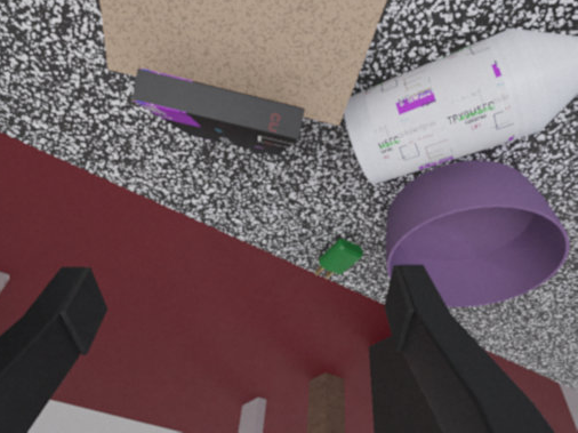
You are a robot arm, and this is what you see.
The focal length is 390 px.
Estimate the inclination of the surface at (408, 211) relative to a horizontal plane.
86 degrees
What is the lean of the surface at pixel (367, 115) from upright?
29 degrees
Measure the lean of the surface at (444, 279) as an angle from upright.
6 degrees
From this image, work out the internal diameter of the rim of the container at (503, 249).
0.131 metres
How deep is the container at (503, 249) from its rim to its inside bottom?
0.050 metres
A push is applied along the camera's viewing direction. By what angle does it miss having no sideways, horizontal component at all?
47 degrees
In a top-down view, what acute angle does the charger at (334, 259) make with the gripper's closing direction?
62 degrees
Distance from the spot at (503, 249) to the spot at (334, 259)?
0.161 metres
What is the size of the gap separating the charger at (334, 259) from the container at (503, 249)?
0.030 metres
